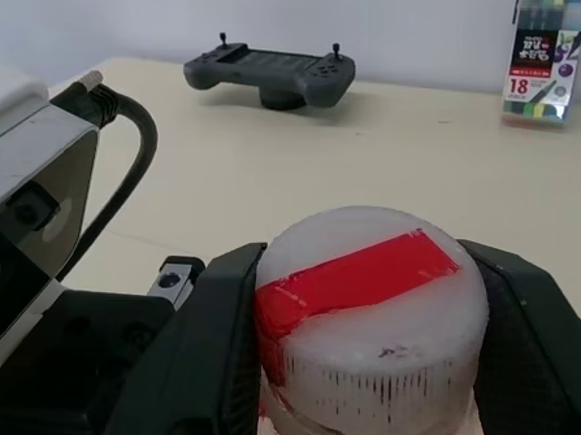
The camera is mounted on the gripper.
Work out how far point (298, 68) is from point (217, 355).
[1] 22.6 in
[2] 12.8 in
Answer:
[1]
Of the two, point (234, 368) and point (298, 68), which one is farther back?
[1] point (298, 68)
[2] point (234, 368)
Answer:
[1]
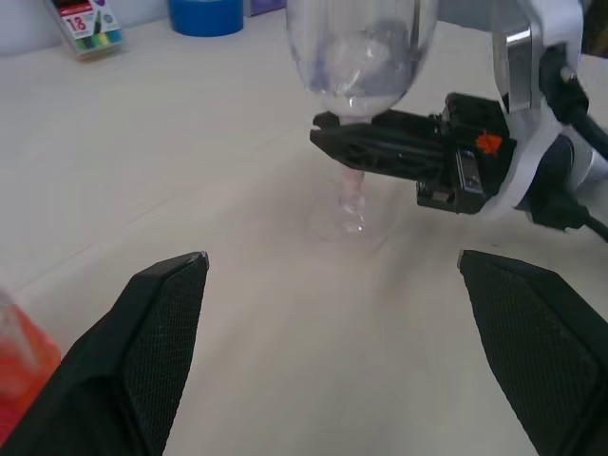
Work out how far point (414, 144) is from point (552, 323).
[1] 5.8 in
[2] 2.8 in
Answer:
[1]
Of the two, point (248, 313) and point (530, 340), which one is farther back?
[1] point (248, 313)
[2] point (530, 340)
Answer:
[1]
